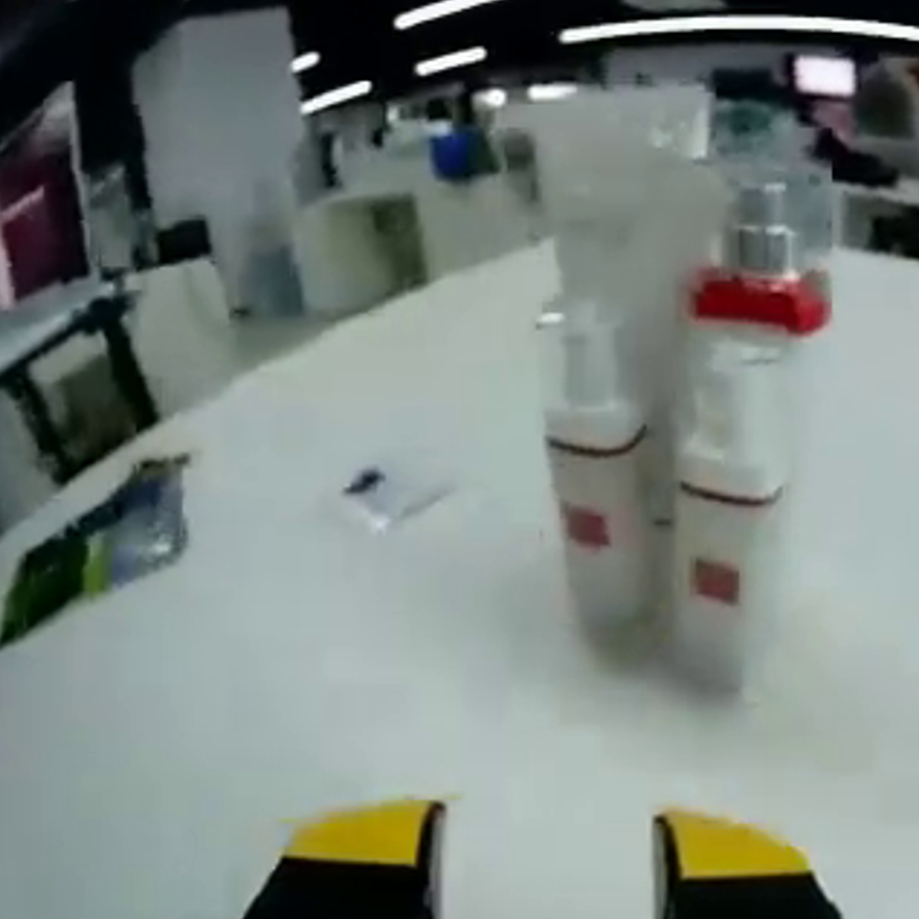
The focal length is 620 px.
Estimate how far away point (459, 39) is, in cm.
377.1
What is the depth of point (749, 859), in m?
0.09
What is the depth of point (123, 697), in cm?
22.5
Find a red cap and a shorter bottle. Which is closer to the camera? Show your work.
Red cap: at (781, 302), depth ≈ 14.7 cm
Shorter bottle: at (595, 418), depth ≈ 17.8 cm
Depths: 14.7 < 17.8
Closer: red cap
